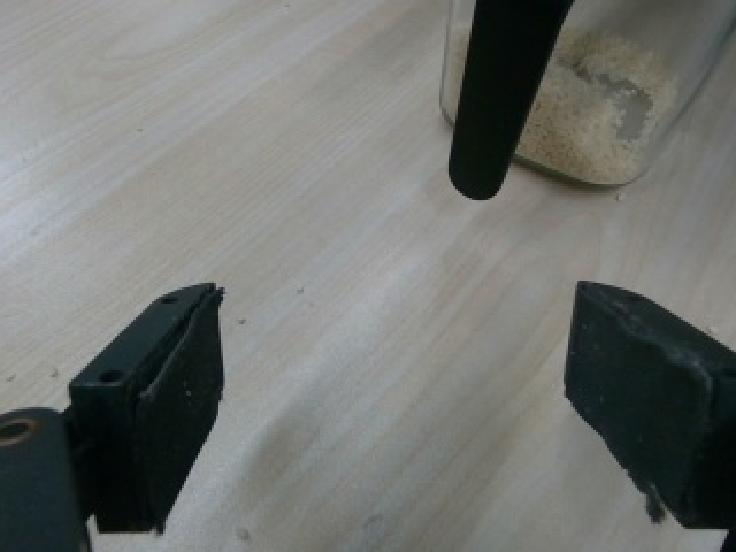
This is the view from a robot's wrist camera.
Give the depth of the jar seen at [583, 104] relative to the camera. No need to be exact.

15 centimeters

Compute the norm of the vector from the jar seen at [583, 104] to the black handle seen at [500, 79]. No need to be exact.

5 centimeters

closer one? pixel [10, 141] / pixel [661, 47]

Pixel [661, 47]

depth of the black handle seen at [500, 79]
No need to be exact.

11 centimeters

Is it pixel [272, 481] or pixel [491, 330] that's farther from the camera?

Pixel [491, 330]

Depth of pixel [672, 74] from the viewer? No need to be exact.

14 centimeters

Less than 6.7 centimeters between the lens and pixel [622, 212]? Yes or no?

No

